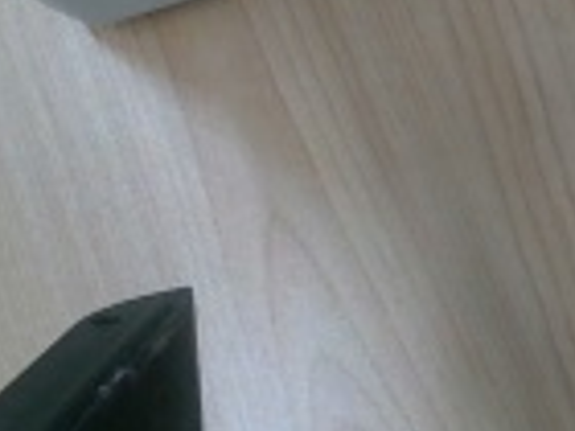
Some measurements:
- Is pixel (100, 330) more distant from the camera than 0.2 m?
- No
- Depth to pixel (26, 153), please.
- The camera is 0.199 m from pixel (26, 153).
- Would you say pixel (400, 420) sits under 0.3 m away from the camera?
- Yes
